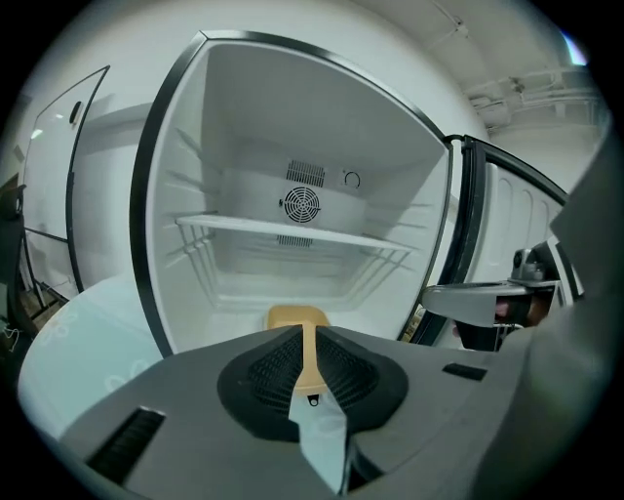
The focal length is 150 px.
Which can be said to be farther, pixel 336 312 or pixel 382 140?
pixel 336 312

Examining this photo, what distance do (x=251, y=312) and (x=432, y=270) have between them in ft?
1.22

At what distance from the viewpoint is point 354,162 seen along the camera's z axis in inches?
12.37

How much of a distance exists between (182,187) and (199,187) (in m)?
0.04

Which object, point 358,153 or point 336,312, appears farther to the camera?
point 336,312

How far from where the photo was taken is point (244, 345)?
0.06 metres

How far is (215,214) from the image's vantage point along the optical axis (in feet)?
0.81

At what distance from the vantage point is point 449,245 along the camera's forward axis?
18.5 centimetres

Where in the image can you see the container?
(295,317)

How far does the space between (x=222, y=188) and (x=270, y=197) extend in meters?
0.10

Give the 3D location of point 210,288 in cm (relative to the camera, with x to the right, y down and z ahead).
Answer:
(-20.1, 7.5, 25.0)

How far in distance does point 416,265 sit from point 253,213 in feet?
1.11

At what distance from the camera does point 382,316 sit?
0.29 metres

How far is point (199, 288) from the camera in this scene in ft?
0.65

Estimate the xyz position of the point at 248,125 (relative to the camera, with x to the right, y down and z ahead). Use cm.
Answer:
(-11.7, -22.6, 20.6)

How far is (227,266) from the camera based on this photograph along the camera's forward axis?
308mm

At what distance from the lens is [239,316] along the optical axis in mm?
285
